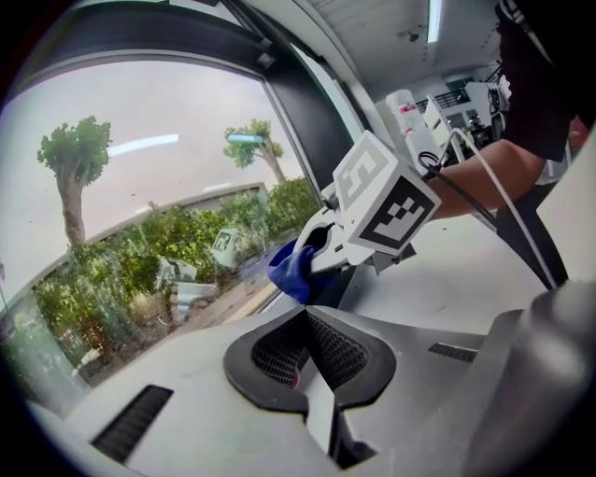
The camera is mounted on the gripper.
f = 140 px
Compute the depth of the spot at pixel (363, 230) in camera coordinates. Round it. Its depth is about 9 centimetres.
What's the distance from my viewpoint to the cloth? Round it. It's roughly 18 centimetres from the lens.
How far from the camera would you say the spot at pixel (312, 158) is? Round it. Roughly 34 centimetres.
